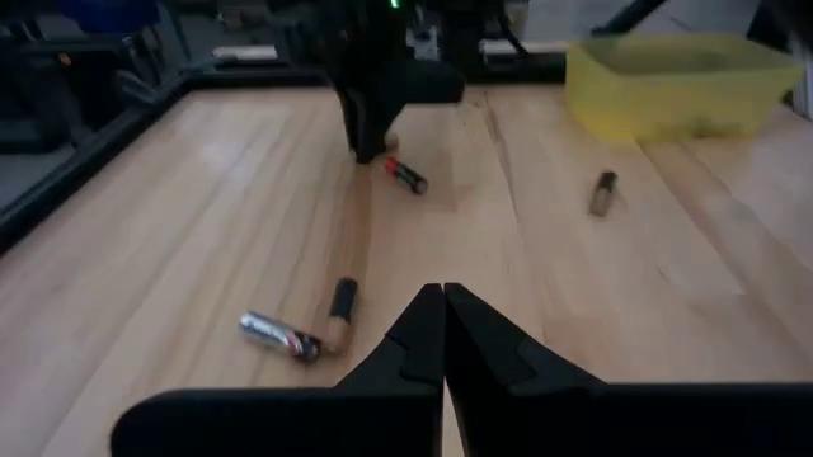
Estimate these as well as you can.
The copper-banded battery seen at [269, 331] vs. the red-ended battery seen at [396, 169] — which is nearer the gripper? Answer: the copper-banded battery
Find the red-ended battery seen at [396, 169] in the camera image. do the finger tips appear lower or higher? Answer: lower
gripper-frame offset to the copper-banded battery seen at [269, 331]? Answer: left by 3.6 inches; down by 3.1 inches; forward by 4.1 inches
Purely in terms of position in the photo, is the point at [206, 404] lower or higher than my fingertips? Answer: lower
